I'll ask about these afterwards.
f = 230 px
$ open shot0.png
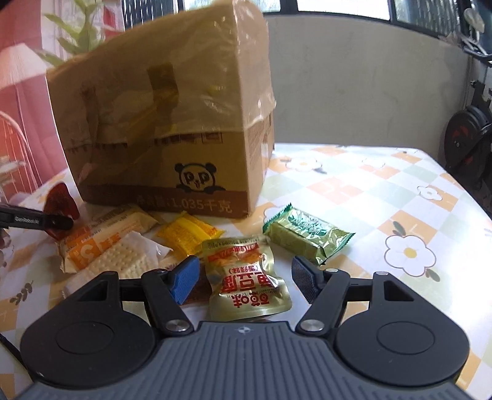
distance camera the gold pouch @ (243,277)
0.161 m

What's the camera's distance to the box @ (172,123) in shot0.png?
0.195 m

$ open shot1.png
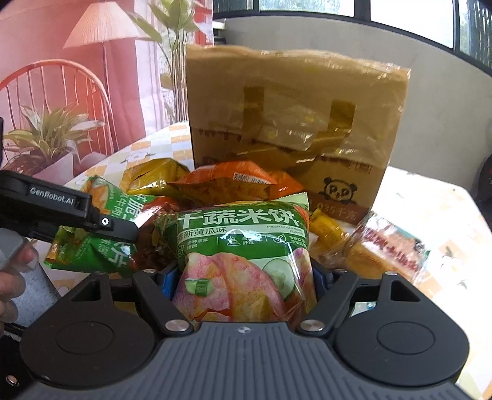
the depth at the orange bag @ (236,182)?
0.234 m

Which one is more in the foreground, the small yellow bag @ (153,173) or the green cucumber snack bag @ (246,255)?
the green cucumber snack bag

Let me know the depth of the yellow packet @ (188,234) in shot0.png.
0.212 m

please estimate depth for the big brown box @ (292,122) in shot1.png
0.260 m

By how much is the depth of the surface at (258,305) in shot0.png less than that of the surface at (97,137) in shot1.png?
0.349 m

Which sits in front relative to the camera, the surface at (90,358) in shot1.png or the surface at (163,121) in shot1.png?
the surface at (90,358) in shot1.png

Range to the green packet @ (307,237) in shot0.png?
0.182 m

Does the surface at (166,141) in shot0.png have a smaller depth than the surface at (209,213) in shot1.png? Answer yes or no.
no

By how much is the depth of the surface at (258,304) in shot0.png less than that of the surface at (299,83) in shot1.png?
0.082 m

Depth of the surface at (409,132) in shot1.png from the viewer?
1.168 m

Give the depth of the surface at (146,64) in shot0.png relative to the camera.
0.165 m

